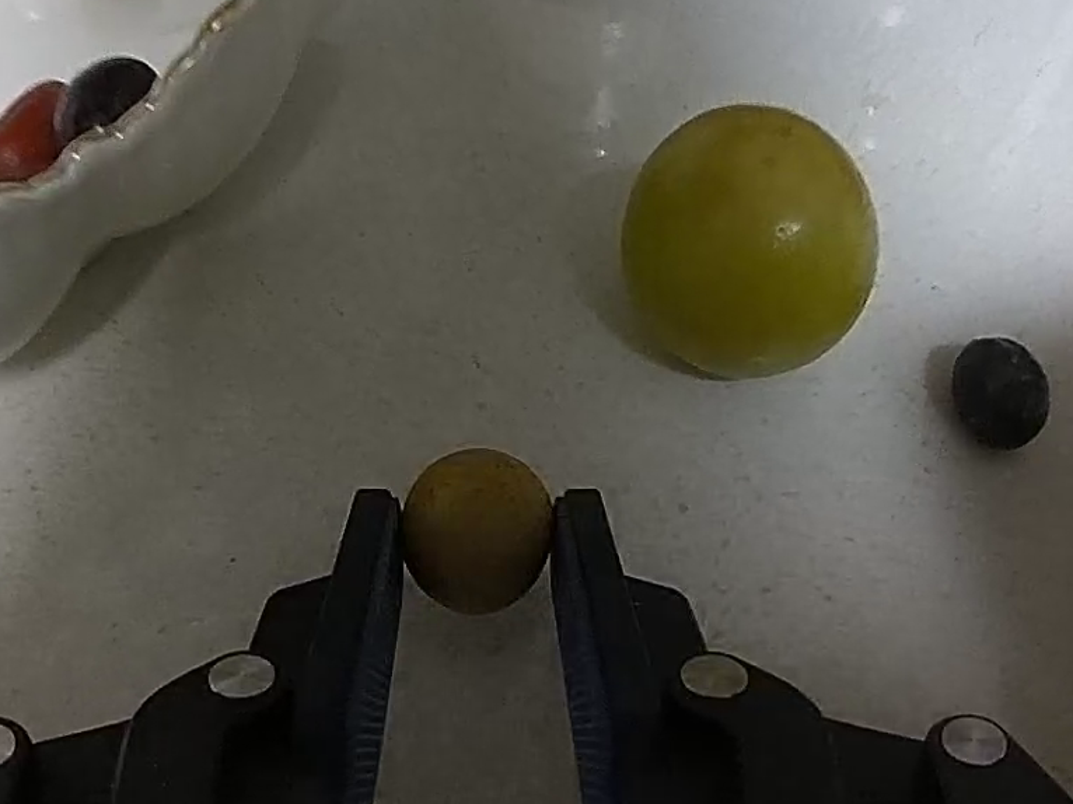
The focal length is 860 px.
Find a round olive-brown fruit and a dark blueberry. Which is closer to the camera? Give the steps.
Round olive-brown fruit: pixel (472, 528), depth ≈ 11.1 cm
Dark blueberry: pixel (1002, 395), depth ≈ 14.0 cm
Compare the depths: 11.1 < 14.0
Closer to the camera: round olive-brown fruit
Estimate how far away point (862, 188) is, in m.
0.139
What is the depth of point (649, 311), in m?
0.148
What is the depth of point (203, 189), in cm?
16.1
